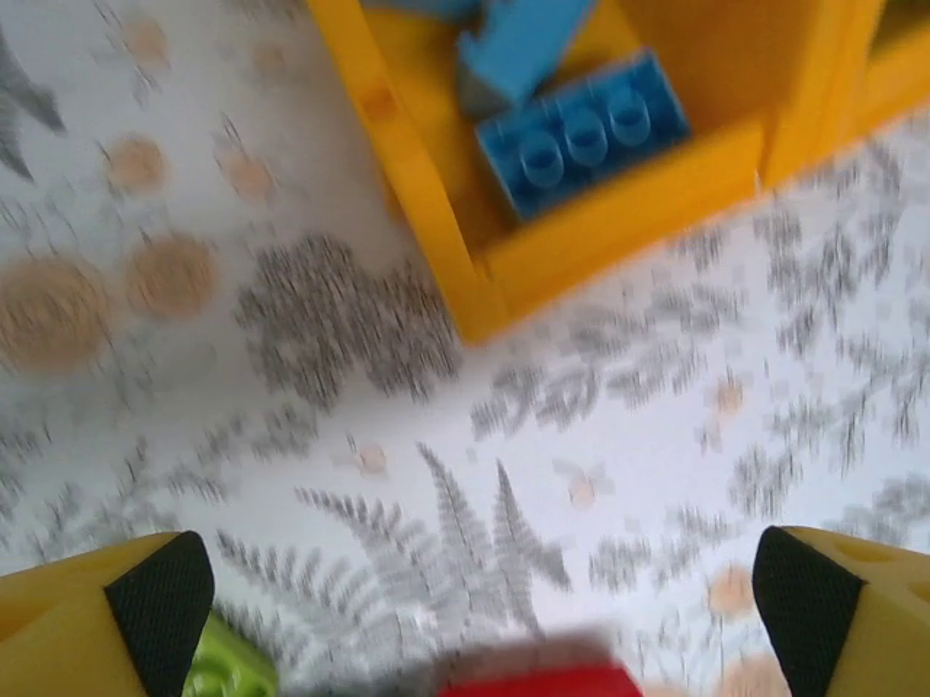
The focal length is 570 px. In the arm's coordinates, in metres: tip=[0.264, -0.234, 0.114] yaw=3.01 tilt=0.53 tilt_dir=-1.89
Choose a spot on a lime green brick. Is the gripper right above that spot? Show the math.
Lime green brick: at (227, 668)
Going straight down, the gripper lands at: (447, 471)
Gap right in the image ≈ -0.072 m
Gap up in the image ≈ -0.060 m
Image right, in the arm's axes = (cos(yaw), sin(yaw)) = (cos(3.01), sin(3.01)) = (-0.991, 0.131)
Image up, in the arm's axes = (-sin(yaw), cos(yaw)) = (-0.131, -0.991)
Move = gap right × image right + gap up × image up = -0.072 × (-0.991, 0.131) + (-0.060) × (-0.131, -0.991) = (0.079, 0.050) m
Target = tip + move = (0.264, -0.234) + (0.079, 0.050) = (0.343, -0.184) m
Distance to move = √(0.079² + 0.050²) = 0.093 m
Lined up (within 0.02 m)? 0.093 ≥ 0.02, so no
